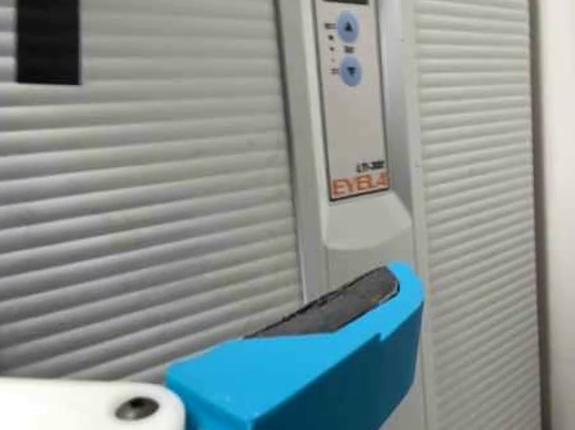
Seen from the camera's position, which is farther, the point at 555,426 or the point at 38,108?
the point at 555,426

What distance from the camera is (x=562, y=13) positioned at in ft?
0.961

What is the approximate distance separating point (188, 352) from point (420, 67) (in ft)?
0.500

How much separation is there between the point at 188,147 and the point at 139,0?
0.048 metres

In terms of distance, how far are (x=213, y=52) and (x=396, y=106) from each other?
0.283 ft

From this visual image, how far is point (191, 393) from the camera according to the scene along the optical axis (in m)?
0.074

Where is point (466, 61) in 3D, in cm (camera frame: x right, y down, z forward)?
(8.3, -7.2, 26.6)

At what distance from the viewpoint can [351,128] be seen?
0.237m

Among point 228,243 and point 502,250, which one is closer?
point 228,243

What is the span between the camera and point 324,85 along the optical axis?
22.9 centimetres

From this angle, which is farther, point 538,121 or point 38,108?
point 538,121

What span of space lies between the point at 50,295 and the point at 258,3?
12.0 cm

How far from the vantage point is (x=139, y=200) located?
0.630ft

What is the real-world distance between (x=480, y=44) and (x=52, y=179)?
0.651ft

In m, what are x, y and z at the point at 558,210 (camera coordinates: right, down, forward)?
(0.148, -0.002, 0.311)

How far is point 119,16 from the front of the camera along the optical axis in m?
0.184

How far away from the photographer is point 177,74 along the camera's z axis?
0.640 feet

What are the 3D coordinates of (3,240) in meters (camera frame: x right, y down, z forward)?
(-0.082, 0.007, 0.173)

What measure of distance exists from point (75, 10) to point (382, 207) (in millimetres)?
138

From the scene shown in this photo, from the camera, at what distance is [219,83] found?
0.665 ft

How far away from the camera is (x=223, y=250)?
0.209 m
